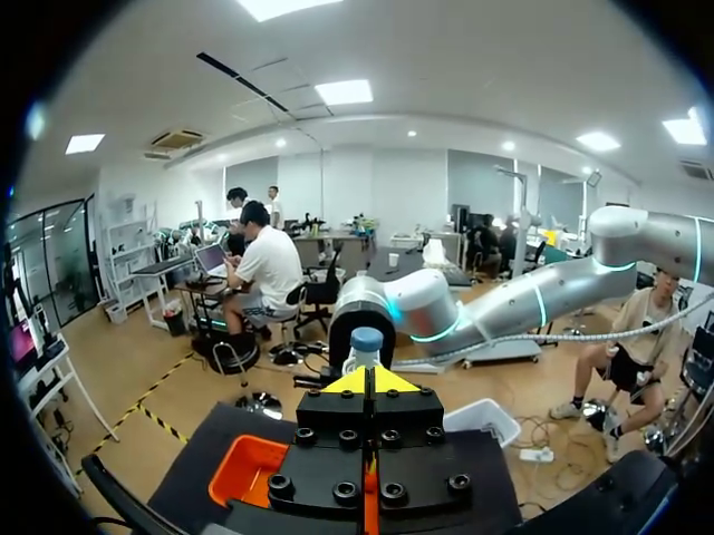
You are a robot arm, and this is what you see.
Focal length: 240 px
pixel (x=450, y=392) depth:
1.47 meters
pixel (x=262, y=350) distance to camera:
1.98 meters
range to pixel (x=393, y=446):
0.07 meters
pixel (x=346, y=244) depth (from camera):
3.65 meters
